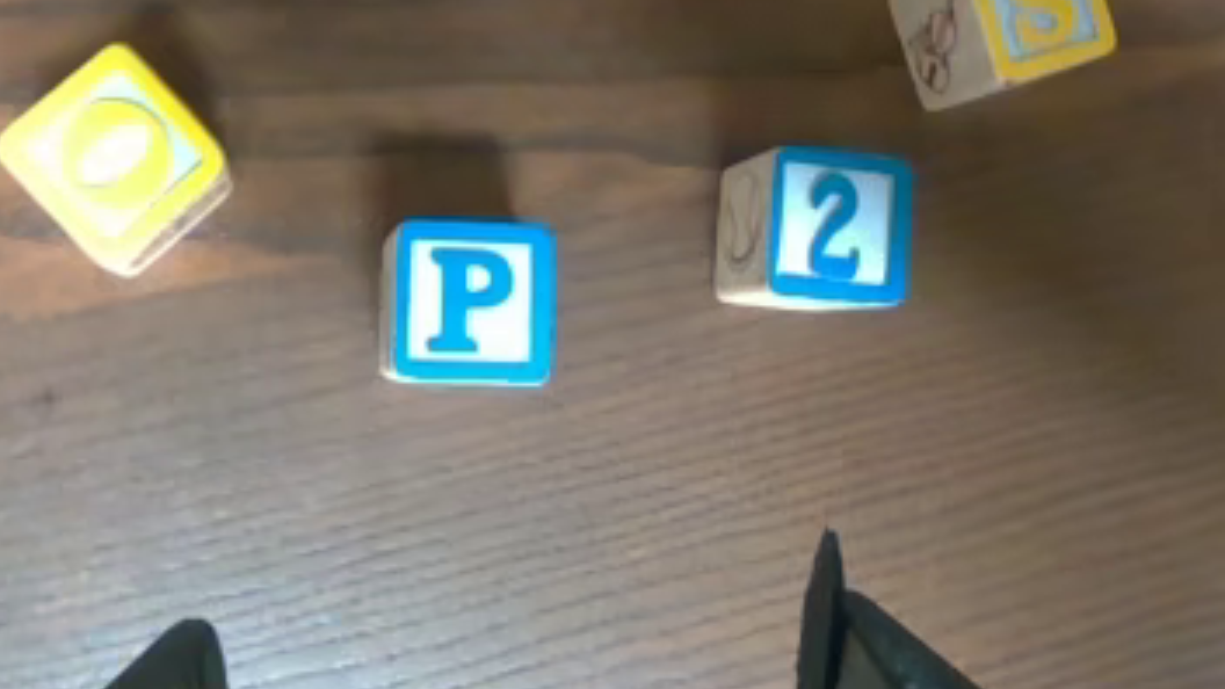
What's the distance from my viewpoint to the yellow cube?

0.199 meters

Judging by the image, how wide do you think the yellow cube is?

0.034 meters

